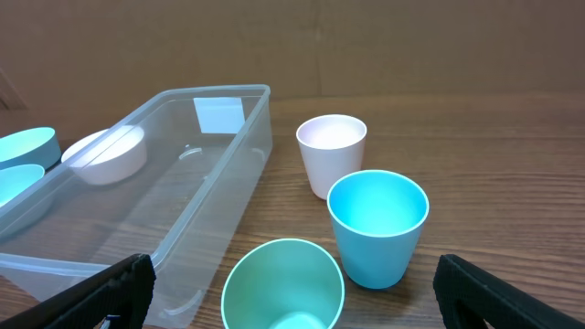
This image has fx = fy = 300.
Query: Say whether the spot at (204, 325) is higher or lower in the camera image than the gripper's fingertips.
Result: Lower.
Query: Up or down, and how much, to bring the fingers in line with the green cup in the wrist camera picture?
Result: 11.7 cm down.
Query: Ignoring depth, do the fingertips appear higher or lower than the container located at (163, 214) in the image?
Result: Lower.
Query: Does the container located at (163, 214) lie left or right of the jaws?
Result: Left.
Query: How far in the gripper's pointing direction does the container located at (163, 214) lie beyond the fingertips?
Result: ~24.5 cm.
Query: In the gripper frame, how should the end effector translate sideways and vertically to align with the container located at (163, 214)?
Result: 16.4 cm to the left / 14.6 cm down.
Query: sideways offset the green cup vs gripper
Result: 0.5 cm to the left.
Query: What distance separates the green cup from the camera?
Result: ~23.1 cm.
